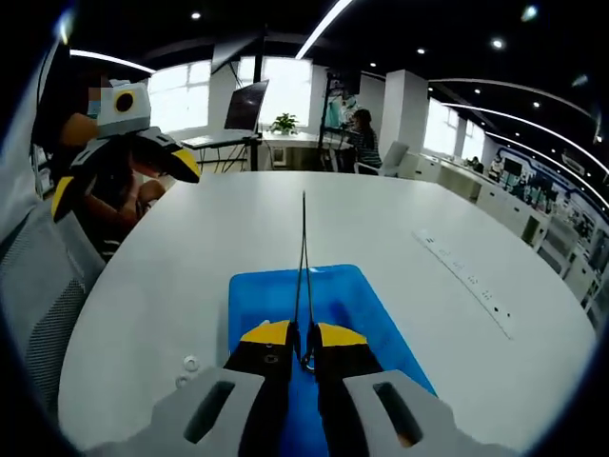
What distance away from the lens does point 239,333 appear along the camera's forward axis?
4.96 inches

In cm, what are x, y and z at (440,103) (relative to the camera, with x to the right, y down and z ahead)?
(350.1, -338.5, 351.9)

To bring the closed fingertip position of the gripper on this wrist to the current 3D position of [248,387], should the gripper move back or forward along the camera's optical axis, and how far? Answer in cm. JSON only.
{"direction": "back", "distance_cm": 7.7}

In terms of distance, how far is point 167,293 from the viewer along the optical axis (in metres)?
0.193

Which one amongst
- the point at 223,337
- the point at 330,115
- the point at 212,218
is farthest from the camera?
the point at 330,115

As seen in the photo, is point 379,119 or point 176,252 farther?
point 379,119

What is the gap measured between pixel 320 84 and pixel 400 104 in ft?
5.740

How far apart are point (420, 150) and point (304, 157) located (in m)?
2.773

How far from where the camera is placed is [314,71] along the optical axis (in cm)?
331.5

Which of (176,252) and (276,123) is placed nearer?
(176,252)

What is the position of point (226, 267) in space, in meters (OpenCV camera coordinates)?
(-0.104, 0.045, 0.249)

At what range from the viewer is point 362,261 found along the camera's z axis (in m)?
0.286

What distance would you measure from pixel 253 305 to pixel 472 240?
51.2 centimetres

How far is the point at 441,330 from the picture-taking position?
176mm

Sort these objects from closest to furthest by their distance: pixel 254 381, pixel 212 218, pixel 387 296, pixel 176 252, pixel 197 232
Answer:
pixel 254 381
pixel 387 296
pixel 176 252
pixel 197 232
pixel 212 218

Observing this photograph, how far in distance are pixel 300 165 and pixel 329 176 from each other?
231.5 centimetres

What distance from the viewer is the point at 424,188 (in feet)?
2.447

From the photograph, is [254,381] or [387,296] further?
[387,296]

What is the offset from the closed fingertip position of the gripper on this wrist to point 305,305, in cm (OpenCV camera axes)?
(-0.4, 1.2, 7.2)

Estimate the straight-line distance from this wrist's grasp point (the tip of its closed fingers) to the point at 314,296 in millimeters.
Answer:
72

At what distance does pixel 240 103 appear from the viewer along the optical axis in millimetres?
745

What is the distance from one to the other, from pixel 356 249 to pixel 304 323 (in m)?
0.161

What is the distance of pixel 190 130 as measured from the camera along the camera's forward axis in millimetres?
3443

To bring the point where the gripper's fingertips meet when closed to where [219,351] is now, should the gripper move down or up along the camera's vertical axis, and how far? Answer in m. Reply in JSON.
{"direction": "down", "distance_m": 0.047}

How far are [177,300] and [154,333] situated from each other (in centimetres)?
5.2

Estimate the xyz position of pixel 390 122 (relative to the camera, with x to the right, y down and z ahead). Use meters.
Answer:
(1.799, -2.349, 3.514)

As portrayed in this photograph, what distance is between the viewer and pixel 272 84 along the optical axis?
10.853 ft
